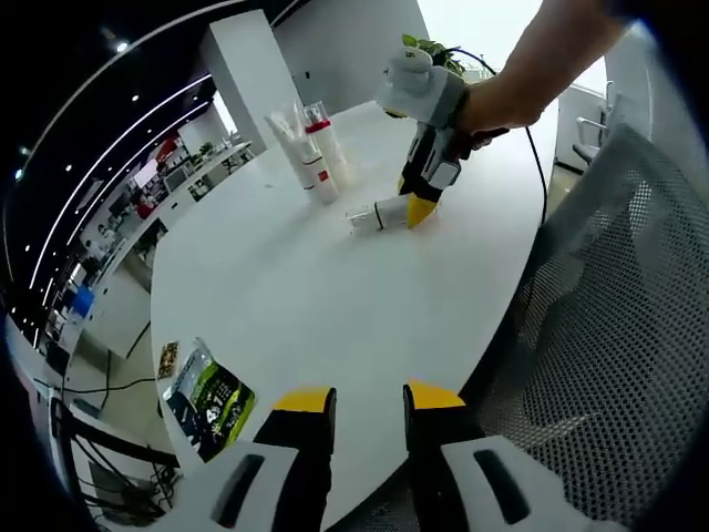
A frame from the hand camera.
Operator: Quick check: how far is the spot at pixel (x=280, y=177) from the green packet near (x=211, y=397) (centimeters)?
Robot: ~54.0 cm
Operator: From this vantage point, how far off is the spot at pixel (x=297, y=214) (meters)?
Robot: ~0.384 m
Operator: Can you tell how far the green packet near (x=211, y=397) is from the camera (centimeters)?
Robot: ~19.5 cm
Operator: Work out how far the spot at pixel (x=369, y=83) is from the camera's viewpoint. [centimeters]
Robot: ~211.5 cm
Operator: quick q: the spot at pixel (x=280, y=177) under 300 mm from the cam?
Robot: no
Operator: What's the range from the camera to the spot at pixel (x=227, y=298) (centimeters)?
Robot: ~29.8 cm
